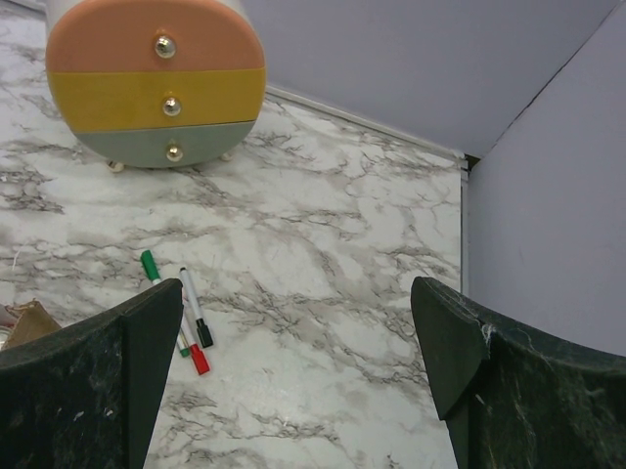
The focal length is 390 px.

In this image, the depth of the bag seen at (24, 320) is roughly 286 mm.
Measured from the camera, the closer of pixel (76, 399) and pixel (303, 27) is pixel (76, 399).
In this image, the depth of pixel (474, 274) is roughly 626 mm.
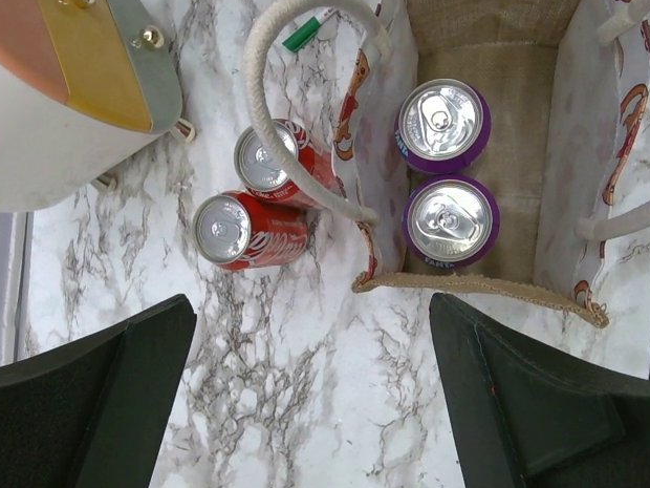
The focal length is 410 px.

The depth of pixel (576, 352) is 344 mm.
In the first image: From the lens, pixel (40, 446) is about 70 mm away.
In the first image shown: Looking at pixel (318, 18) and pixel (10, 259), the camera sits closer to pixel (10, 259).
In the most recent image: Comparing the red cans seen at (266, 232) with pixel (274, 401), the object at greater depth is pixel (274, 401).
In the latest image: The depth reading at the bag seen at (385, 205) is 334 mm.
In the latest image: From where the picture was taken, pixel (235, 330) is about 450 mm away.
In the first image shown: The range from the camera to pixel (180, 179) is 552 mm.
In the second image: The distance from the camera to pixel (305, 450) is 423 mm.
